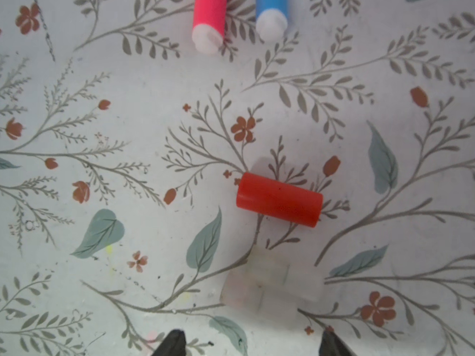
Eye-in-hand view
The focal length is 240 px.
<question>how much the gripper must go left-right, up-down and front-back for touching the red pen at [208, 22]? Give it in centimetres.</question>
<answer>left by 1.9 / up by 11.0 / forward by 7.5</answer>
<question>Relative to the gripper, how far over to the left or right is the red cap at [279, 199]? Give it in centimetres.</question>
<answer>right by 1.4</answer>
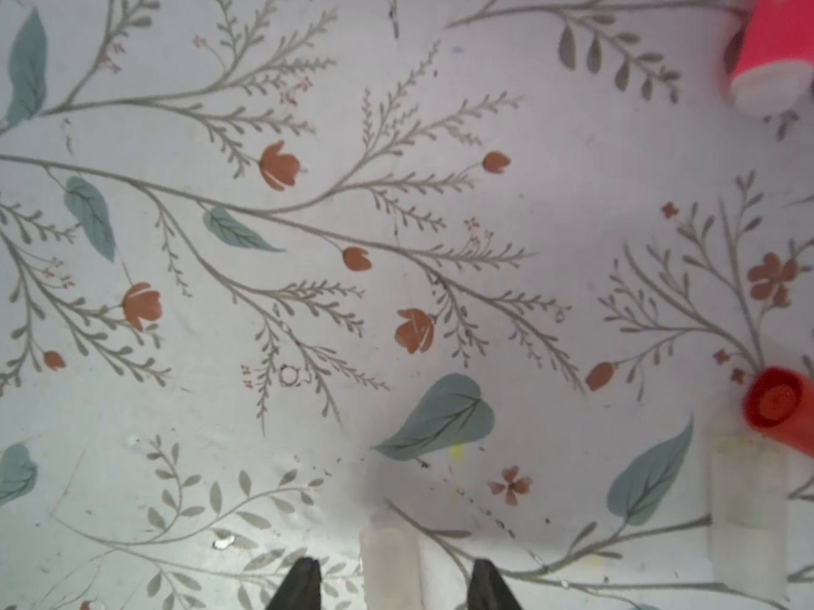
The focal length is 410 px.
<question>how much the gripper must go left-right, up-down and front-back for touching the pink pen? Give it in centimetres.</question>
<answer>right by 8.9 / up by 10.3 / forward by 5.0</answer>
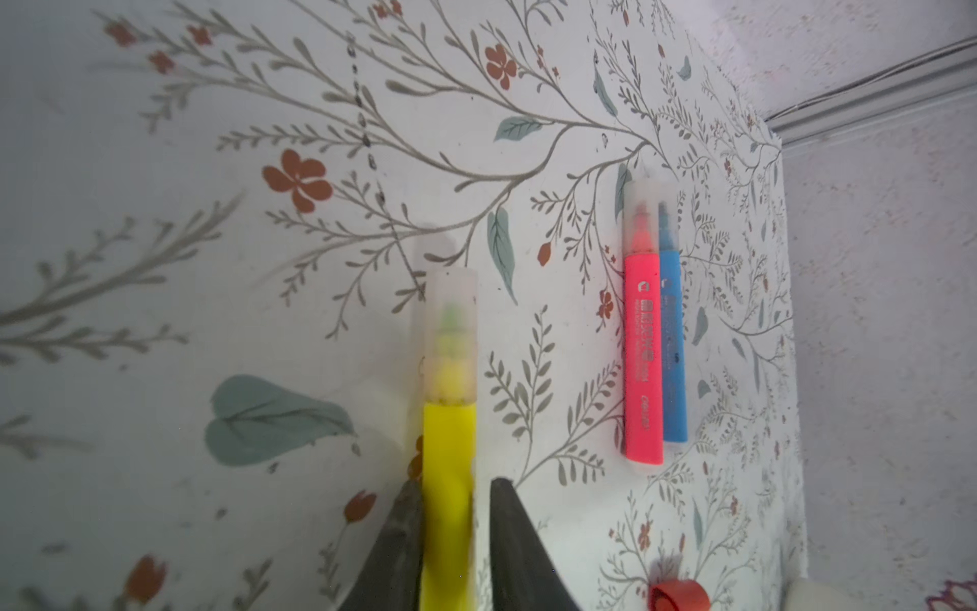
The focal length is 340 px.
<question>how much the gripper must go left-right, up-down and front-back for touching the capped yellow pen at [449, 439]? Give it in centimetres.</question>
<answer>left by 0.2 / up by 1.7 / forward by 0.4</answer>
